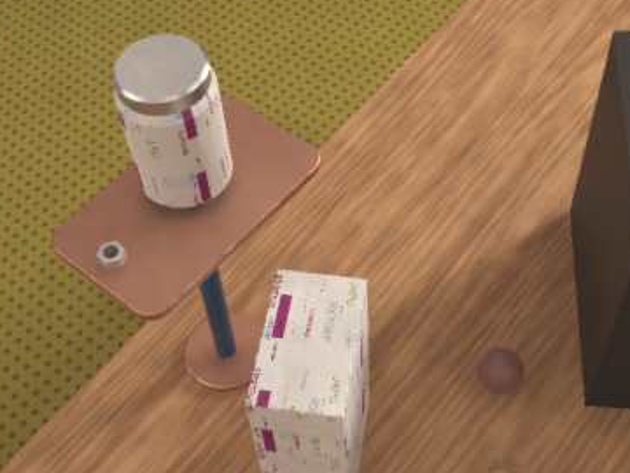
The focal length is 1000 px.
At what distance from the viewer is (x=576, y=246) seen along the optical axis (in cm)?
88.2

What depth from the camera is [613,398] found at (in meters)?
0.796

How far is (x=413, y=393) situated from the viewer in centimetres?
82.6

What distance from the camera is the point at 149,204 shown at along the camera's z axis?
0.681 metres

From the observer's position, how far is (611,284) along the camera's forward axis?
0.721 m

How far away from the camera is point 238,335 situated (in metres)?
0.858

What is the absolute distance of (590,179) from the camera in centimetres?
82.4
